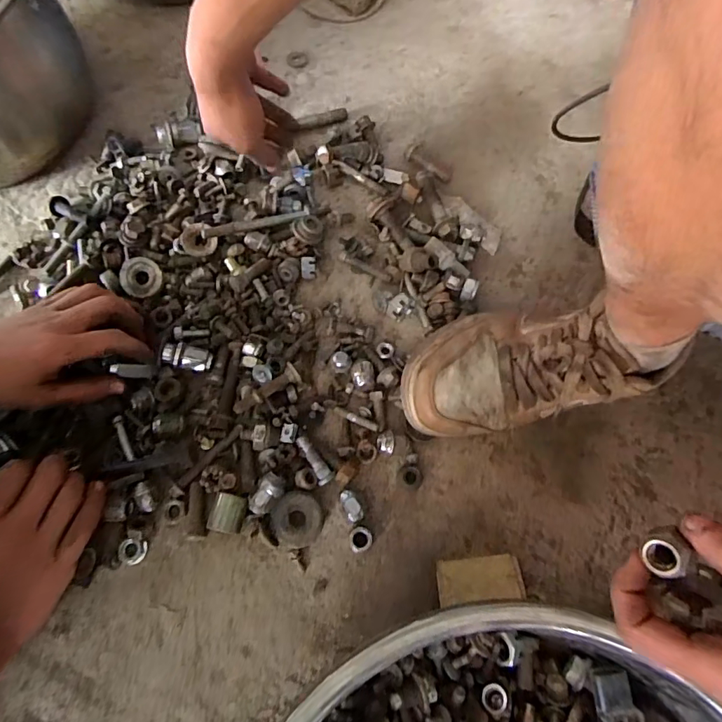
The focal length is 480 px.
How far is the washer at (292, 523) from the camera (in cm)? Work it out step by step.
Edges: (295, 490), (295, 549)
Real span ≈ 4.9 cm
Span in pixels = 549 - 490 = 59 px
Depth = focal length · real span / span in pixels = 480 · 4.9 / 59 = 39.9 cm
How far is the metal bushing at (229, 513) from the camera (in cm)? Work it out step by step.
Edges: (233, 494), (222, 533)
Real span ≈ 3.3 cm
Span in pixels = √((233 - 222)² + (533 - 494)²) = 41 px
Depth = focal length · real span / span in pixels = 480 · 3.3 / 41 = 38.6 cm
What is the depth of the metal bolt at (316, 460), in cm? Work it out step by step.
Edges: (300, 435), (327, 483)
Real span ≈ 4.7 cm
Span in pixels = √((327 - 300)² + (483 - 435)²) = 55 px
Depth = focal length · real span / span in pixels = 480 · 4.7 / 55 = 41.0 cm
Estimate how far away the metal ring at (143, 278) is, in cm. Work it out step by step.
Edges: (118, 278), (163, 278)
Real span ≈ 4.3 cm
Span in pixels = 163 - 118 = 45 px
Depth = focal length · real span / span in pixels = 480 · 4.3 / 45 = 45.9 cm
